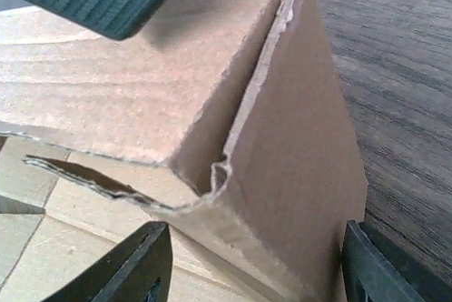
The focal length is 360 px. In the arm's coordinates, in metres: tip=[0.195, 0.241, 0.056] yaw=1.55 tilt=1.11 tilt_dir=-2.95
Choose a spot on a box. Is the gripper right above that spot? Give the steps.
Box: at (221, 101)
Spot straight below the gripper: (256, 243)
Error right in the picture ≈ 0.018 m (as if seen from straight overhead; perspective puts the point's pixel left of the landing spot)
Error up in the picture ≈ 0.005 m
Picture right, in the arm's axes = (cos(yaw), sin(yaw)) = (cos(1.55), sin(1.55)) = (0.021, 1.000)
Picture up, in the arm's axes = (-sin(yaw), cos(yaw)) = (-1.000, 0.021)
Move = error right · picture right + error up · picture up = 0.018 · (0.021, 1.000) + 0.005 · (-1.000, 0.021) = (-0.005, 0.018) m
Target = tip + move = (0.195, 0.241) + (-0.005, 0.018) = (0.190, 0.259) m
Distance to move = √((-0.005)² + 0.018²) = 0.019 m
Lined up (within 0.02 m)? 0.019 < 0.02, so yes
